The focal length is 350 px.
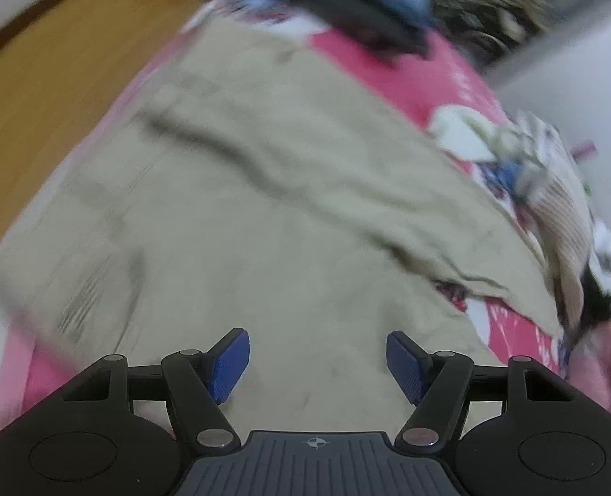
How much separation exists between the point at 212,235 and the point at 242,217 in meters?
0.030

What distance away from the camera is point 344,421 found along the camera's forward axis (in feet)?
0.877

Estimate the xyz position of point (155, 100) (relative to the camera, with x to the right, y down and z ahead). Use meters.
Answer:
(-0.124, -0.122, 0.249)

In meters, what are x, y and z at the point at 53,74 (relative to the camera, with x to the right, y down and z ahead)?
(-0.672, -0.460, 0.652)

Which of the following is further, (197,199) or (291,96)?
(291,96)

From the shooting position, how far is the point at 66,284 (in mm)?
175

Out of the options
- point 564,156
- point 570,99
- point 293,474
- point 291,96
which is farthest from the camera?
point 570,99

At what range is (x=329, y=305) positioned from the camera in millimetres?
293

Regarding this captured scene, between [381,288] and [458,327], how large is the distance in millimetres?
134

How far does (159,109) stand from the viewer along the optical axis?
0.823 ft

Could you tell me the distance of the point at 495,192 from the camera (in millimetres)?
626

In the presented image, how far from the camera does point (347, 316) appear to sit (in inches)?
11.92

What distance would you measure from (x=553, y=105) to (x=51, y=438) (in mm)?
2251

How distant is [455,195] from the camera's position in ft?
1.587

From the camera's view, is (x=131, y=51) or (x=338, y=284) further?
(x=131, y=51)

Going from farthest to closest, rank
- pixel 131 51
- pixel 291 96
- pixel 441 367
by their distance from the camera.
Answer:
1. pixel 131 51
2. pixel 291 96
3. pixel 441 367

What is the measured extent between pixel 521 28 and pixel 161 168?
7.834 feet

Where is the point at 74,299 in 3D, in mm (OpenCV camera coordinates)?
(-142, 30, 176)

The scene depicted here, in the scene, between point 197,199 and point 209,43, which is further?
point 209,43

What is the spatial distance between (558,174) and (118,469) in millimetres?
828

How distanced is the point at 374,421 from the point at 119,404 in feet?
0.884

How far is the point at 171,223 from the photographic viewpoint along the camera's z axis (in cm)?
23.2

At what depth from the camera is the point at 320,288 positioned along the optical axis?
0.952ft
